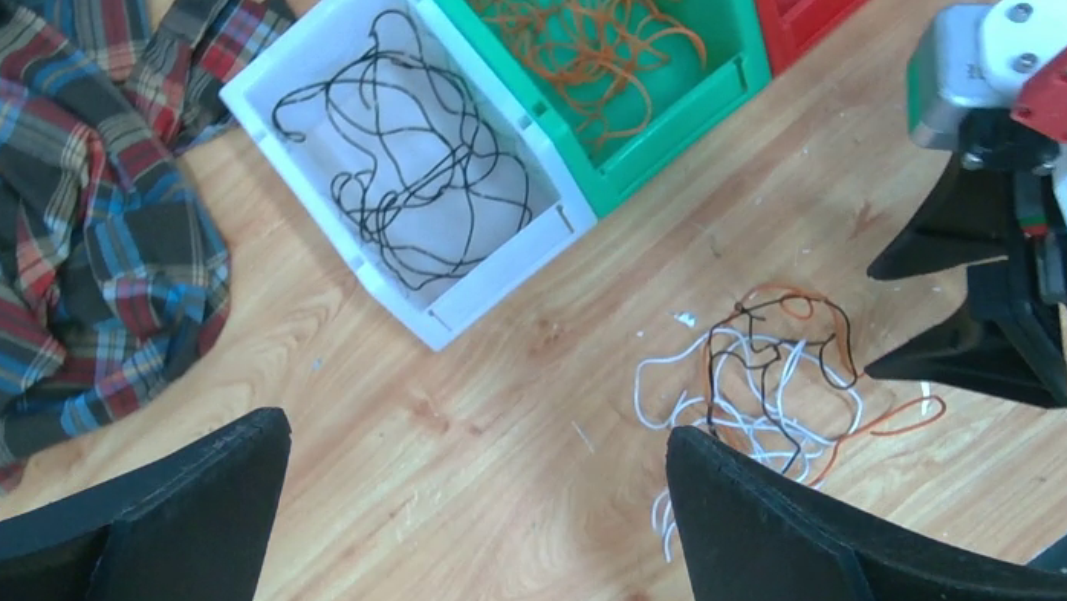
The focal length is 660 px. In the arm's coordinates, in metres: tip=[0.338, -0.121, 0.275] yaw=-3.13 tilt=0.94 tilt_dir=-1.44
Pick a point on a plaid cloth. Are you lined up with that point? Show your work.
Plaid cloth: at (22, 254)
Where the gripper would land, going straight down: (549, 401)
Error right in the image ≈ -0.333 m
Error up in the image ≈ 0.087 m
Image right, in the arm's axes = (cos(yaw), sin(yaw)) = (cos(-3.13), sin(-3.13)) = (-1.000, -0.012)
Image up, in the arm's axes = (-sin(yaw), cos(yaw)) = (0.012, -1.000)
Move = error right * image right + error up * image up = -0.333 * (-1.000, -0.012) + 0.087 * (0.012, -1.000) = (0.334, -0.083) m
Goal = tip + move = (0.338, -0.121) + (0.334, -0.083) = (0.672, -0.204) m
Distance to move = sqrt(0.334^2 + (-0.083)^2) = 0.344 m
Lined up (within 0.02 m)? 0.344 >= 0.02, so no
